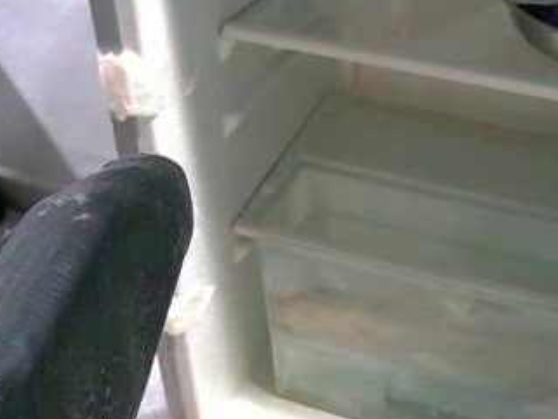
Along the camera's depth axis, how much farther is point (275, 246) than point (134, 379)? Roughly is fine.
50 centimeters
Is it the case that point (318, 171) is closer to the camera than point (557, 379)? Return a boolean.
False
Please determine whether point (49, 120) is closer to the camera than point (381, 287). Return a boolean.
False
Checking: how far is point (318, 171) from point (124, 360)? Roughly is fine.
60 centimeters
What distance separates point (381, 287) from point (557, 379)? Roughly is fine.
16 centimeters
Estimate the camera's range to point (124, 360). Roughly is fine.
8 centimeters
